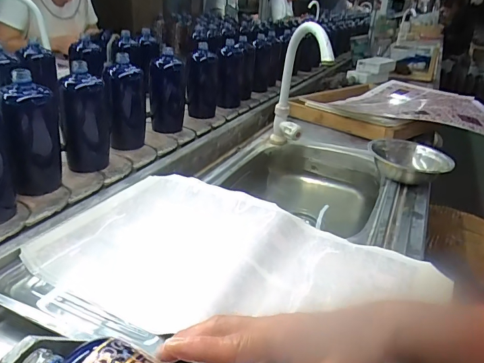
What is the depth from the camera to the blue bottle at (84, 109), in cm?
71.3
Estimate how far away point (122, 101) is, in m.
0.79
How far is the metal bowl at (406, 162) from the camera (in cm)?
80.5
